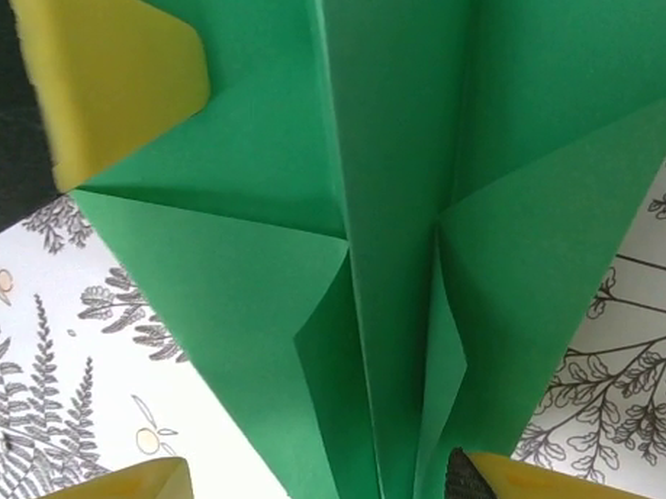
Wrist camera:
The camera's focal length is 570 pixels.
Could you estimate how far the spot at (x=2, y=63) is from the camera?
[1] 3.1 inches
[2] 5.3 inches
1
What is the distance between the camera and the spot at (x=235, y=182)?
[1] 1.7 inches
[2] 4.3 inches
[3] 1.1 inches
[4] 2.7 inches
2
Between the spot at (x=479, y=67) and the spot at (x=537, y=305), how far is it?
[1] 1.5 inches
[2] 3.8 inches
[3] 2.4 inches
1
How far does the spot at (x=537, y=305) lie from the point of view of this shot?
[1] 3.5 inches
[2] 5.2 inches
1
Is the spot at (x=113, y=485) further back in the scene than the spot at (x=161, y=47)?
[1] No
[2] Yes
1
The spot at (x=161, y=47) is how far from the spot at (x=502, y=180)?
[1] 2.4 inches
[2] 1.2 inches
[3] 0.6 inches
1
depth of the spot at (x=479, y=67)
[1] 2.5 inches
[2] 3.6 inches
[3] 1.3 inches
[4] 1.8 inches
2
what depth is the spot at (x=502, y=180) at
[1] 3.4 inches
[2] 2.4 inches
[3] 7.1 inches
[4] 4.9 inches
1
